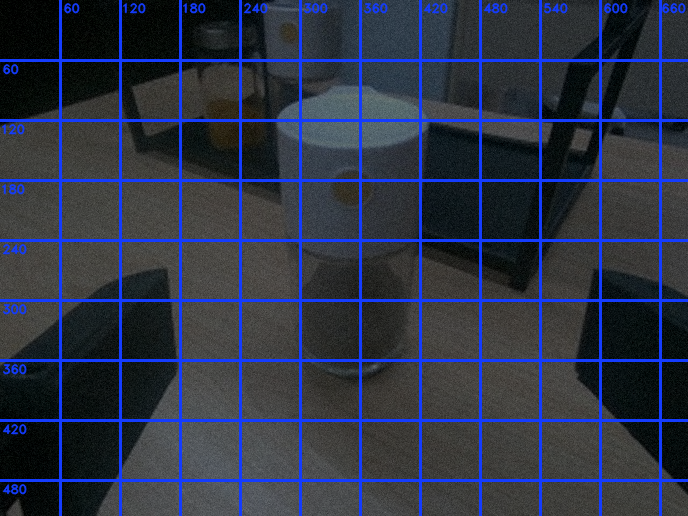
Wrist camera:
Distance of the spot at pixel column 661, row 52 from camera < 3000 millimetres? yes
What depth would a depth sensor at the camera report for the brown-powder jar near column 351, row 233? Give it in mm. around 201 millimetres
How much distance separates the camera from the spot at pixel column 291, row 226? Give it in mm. around 215 millimetres
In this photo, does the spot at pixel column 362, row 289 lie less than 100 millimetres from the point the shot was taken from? no
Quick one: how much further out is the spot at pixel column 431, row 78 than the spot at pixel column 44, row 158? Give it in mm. around 1353 millimetres
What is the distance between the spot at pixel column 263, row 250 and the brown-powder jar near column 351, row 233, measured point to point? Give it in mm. around 176 millimetres
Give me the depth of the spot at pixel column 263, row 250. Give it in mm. around 364 millimetres
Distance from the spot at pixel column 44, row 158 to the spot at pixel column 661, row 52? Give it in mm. around 1575 millimetres
